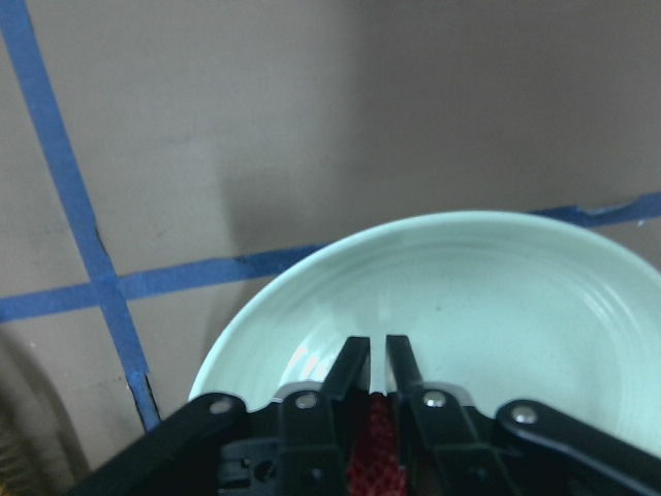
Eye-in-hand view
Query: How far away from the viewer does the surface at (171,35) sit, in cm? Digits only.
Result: 15.0
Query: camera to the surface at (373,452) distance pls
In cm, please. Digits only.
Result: 12.6
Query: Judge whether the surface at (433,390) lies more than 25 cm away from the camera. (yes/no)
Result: No
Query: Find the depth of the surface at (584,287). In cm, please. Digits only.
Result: 16.9
